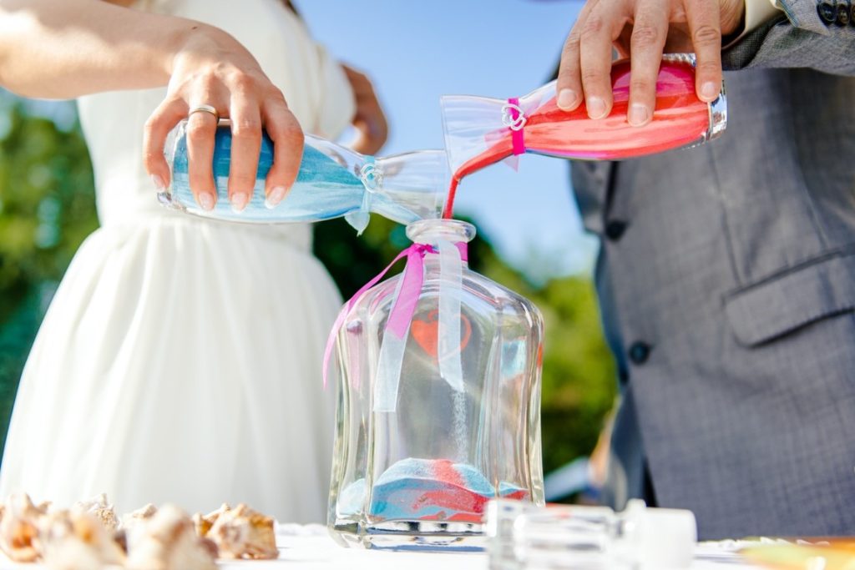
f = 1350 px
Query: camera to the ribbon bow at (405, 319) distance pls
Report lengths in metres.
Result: Estimated at 0.862 m.
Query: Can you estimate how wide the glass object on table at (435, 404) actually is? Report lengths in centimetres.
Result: Just about 13.1 cm.
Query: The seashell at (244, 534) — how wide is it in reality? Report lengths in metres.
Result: I'd put it at 0.039 m.
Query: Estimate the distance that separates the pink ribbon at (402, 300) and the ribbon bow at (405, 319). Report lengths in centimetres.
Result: Straight line: 1.3 cm.
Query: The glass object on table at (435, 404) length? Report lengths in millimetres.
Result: Roughly 212 mm at its longest.
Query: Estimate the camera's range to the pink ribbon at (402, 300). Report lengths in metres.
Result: It's about 0.866 m away.
